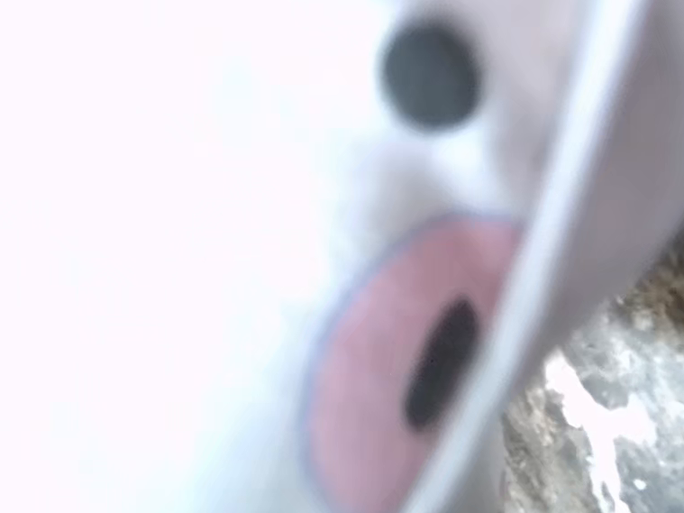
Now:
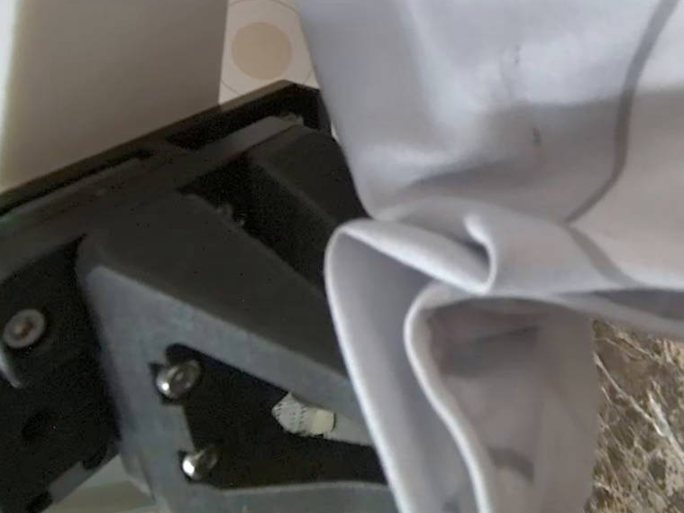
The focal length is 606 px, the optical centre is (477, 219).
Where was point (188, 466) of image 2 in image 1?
moved
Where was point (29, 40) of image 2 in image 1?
moved
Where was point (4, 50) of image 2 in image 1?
moved
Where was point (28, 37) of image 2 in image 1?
moved
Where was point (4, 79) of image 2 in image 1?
moved
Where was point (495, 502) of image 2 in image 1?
moved
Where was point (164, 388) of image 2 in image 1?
out of view
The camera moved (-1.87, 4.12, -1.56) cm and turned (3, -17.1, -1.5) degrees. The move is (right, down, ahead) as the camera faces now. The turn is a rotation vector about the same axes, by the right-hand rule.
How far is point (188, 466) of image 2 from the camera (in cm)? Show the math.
Same point in image 1: it moved, so can't triangulate
Estimated depth ≈ 12.0 cm
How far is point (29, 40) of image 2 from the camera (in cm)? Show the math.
Same point in image 1: it moved, so can't triangulate
Estimated depth ≈ 10.1 cm
